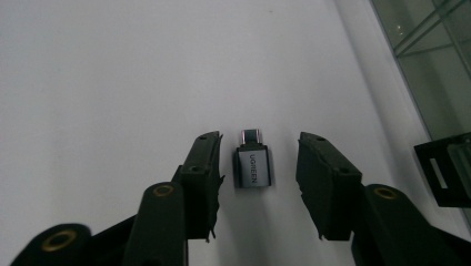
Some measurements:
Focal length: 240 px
The small dark adapter @ column 252, row 166 length?
0.026 m.
How far is the small dark adapter @ column 252, row 166 from where the picture was taken?
0.107 m.
Tell me the width of the small dark adapter @ column 252, row 166 in the real world.
0.014 m.
